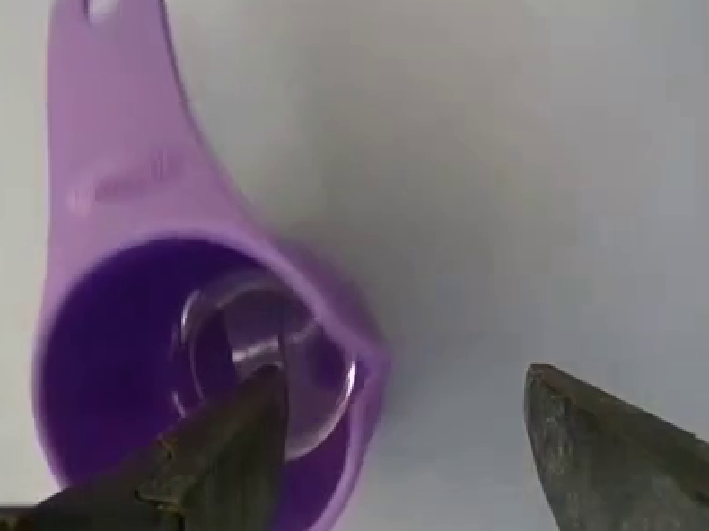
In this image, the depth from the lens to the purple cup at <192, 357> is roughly 0.148 m.
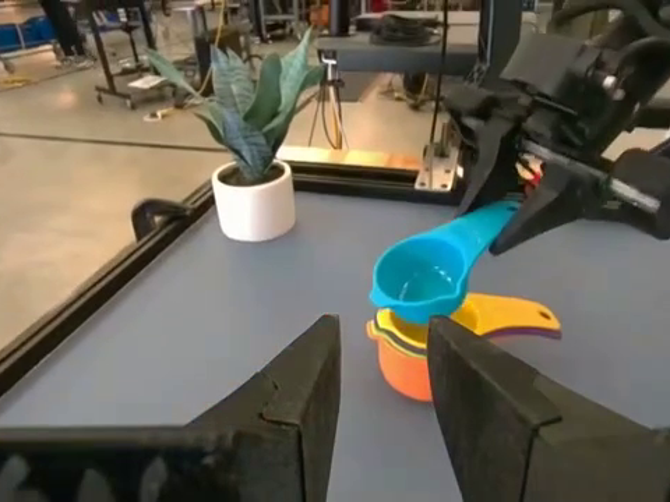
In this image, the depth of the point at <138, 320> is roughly 0.439 m.
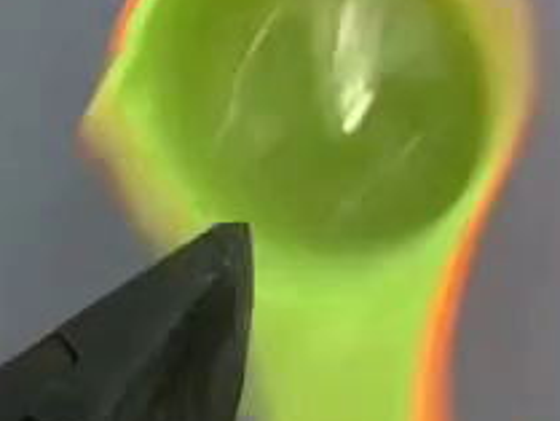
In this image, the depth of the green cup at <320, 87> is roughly 0.186 m.
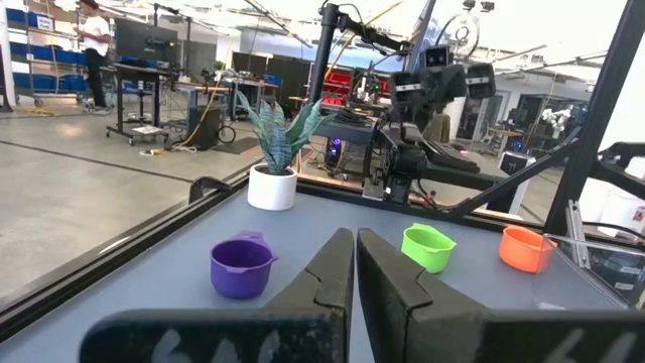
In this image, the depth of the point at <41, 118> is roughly 4.526 m.
